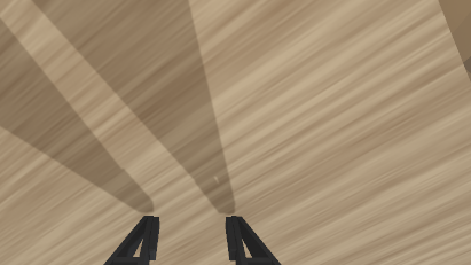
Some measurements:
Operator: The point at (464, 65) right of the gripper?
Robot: Yep.
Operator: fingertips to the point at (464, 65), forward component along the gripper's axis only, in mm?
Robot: 5mm.
